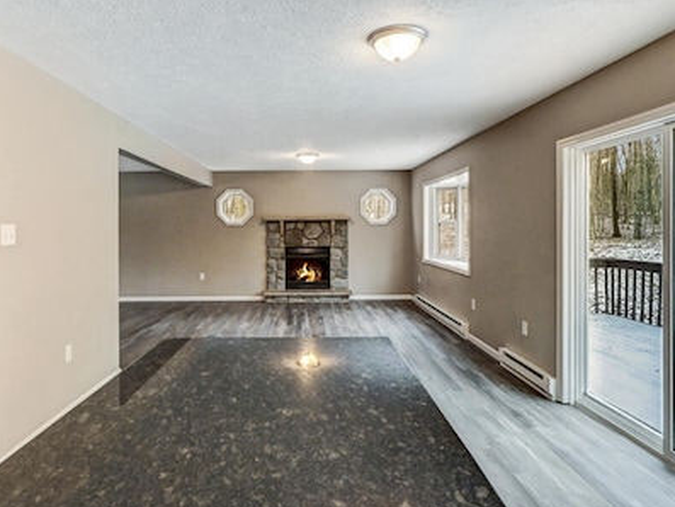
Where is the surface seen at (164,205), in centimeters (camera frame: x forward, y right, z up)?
(740, -301, 84)

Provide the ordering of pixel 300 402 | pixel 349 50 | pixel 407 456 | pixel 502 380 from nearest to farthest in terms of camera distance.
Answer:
1. pixel 407 456
2. pixel 300 402
3. pixel 349 50
4. pixel 502 380

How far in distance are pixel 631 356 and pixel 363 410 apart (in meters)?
3.21

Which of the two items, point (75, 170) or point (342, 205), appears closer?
point (75, 170)

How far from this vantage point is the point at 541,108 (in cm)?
355

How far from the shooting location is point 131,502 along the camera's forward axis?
2.22ft

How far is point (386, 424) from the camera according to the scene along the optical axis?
3.29 feet

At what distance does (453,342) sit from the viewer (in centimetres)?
499

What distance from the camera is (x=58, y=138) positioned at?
8.89 ft

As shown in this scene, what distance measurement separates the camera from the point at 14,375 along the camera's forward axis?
7.64 feet

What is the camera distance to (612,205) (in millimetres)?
3181

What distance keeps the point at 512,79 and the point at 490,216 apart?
1803 mm

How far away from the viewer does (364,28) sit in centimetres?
215

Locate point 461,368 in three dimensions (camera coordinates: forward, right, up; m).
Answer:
(4.13, 1.11, -1.03)

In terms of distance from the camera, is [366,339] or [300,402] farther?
[366,339]

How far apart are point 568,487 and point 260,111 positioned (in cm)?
326

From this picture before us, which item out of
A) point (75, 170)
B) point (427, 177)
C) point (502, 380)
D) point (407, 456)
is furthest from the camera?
point (427, 177)

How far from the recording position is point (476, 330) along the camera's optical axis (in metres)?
4.91

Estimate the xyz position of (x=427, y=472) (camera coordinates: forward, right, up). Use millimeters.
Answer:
(812, 157, -387)

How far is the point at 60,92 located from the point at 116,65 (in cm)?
53

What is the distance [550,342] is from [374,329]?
241 centimetres

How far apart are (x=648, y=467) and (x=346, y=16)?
2847mm

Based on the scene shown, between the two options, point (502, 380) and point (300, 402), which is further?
point (502, 380)
